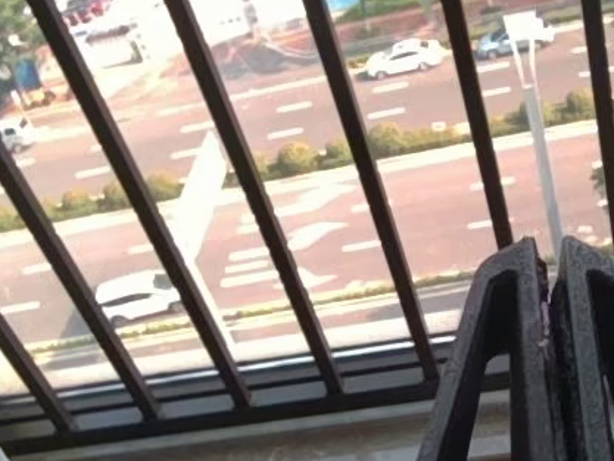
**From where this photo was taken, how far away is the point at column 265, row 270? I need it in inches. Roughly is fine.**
40 inches.

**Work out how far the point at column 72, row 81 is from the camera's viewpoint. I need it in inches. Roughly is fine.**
37 inches.

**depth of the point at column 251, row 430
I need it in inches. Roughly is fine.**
42 inches.

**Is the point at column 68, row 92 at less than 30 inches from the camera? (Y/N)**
N.

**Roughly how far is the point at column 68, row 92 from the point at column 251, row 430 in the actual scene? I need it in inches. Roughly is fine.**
16 inches.

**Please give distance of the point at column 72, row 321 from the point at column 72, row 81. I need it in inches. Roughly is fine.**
11 inches.

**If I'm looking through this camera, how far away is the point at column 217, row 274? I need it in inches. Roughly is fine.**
40 inches.

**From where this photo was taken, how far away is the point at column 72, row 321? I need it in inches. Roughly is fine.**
43 inches.

